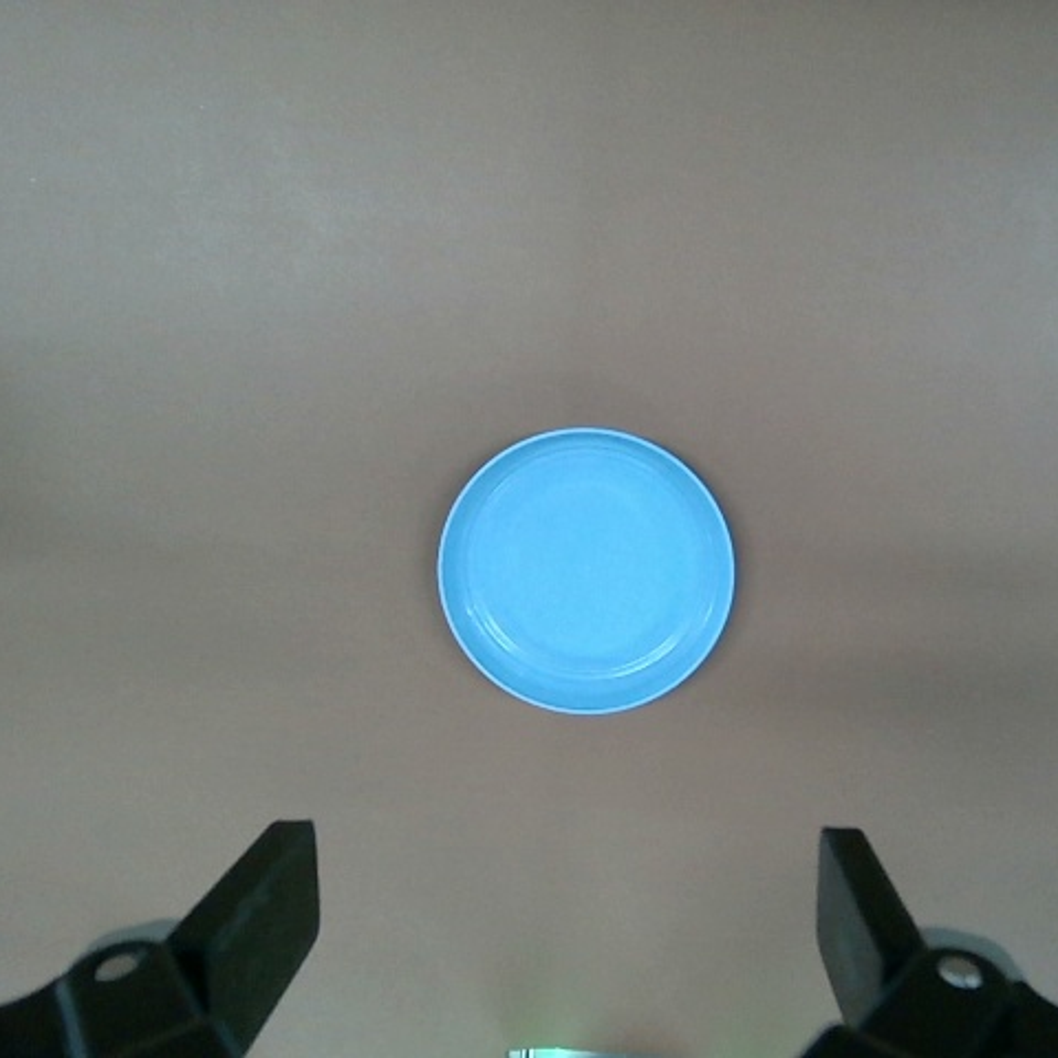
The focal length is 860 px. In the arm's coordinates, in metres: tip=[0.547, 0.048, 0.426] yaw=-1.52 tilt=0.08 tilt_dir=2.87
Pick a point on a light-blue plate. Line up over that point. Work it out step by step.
Light-blue plate: at (585, 545)
Where the gripper would land: (625, 499)
Offset right in the image ≈ -0.028 m
Offset up in the image ≈ -0.033 m
Image right, in the arm's axes = (cos(yaw), sin(yaw)) = (cos(-1.52), sin(-1.52)) = (0.051, -0.999)
Image up, in the arm's axes = (-sin(yaw), cos(yaw)) = (0.999, 0.051)
Move = offset right × image right + offset up × image up = -0.028 × (0.051, -0.999) + (-0.033) × (0.999, 0.051) = (-0.034, 0.026) m
Target = tip + move = (0.547, 0.048) + (-0.034, 0.026) = (0.513, 0.074) m
Length of the move = √((-0.034)² + 0.026²) = 0.043 m
Lined up before moving (within 0.02 m)? 0.043 ≥ 0.02, so no
